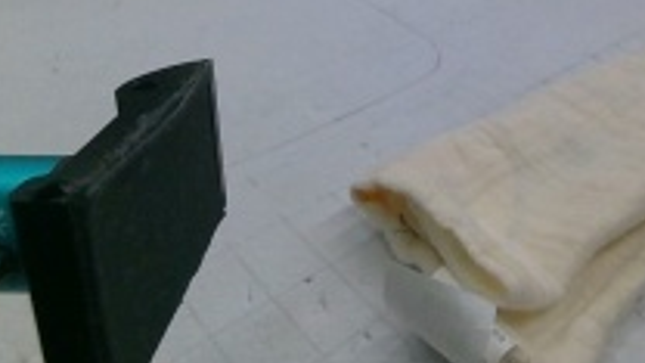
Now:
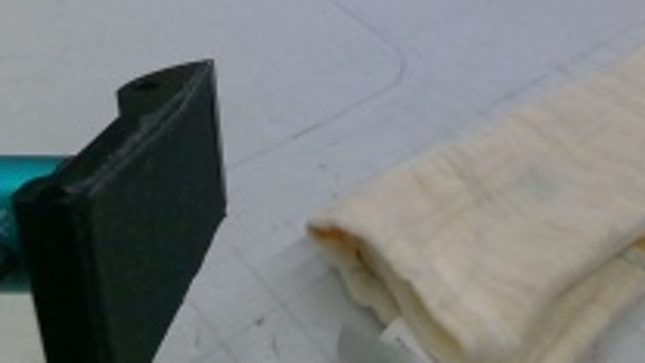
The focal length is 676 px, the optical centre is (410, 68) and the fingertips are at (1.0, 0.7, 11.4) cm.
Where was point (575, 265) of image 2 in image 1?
[614, 219]
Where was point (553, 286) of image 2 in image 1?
[593, 239]
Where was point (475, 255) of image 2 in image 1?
[515, 216]
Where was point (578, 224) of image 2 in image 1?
[616, 185]
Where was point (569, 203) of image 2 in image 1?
[606, 167]
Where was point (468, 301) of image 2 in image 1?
[509, 251]
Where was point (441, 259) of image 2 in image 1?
[482, 218]
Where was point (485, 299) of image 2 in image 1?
[526, 252]
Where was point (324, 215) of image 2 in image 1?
[367, 177]
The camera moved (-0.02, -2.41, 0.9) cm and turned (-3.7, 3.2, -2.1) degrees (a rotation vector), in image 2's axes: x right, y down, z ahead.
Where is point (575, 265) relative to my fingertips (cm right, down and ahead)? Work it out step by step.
Same point in image 1: (614, 219)
Lens distortion: small
With the camera's turn undone = (614, 219) rotated by (3.7, -3.2, 2.1) degrees = (567, 178)
Parallax in y = 178 − 265 = -87 px
Pixels from centre = 178 − 68 = 110 px
Depth = (focal length × move down − pixels from centre × move ahead) / parallax = (676 × (-2.41) − 110 × 0.9) / (-87) = (-1629.16 − 99) / (-87) = -1728.16 / (-87) = 19.9 cm
Right of the camera = (x − centre x) × depth / focal length = (575 − 410) × 19.9 / 676 = 4.9 cm
Down from the camera = (y − centre y) × depth / focal length = (265 − 68) × 19.9 / 676 = 5.8 cm
Offset = (right, down, depth) − fingertips = (4.9, 5.8, 19.9) − (1.0, 0.7, 11.4) = (3.9, 5.1, 8.5) cm
Would closing now pinch that exact spot? no
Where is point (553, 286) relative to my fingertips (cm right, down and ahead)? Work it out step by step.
Same point in image 1: (593, 239)
Lens distortion: small
With the camera's turn undone = (593, 239) rotated by (3.7, -3.2, 2.1) degrees = (545, 197)
Parallax in y = 197 − 286 = -89 px
Pixels from centre = 197 − 68 = 129 px
Depth = (focal length × move down − pixels from centre × move ahead) / parallax = (676 × (-2.41) − 129 × 0.9) / (-89) = (-1629.16 − 116.1) / (-89) = -1745.26 / (-89) = 19.6 cm
Right of the camera = (x − centre x) × depth / focal length = (553 − 410) × 19.6 / 676 = 4.1 cm
Down from the camera = (y − centre y) × depth / focal length = (286 − 68) × 19.6 / 676 = 6.3 cm
Offset = (right, down, depth) − fingertips = (4.1, 6.3, 19.6) − (1.0, 0.7, 11.4) = (3.1, 5.6, 8.2) cm
Would closing now pinch that exact spot? no
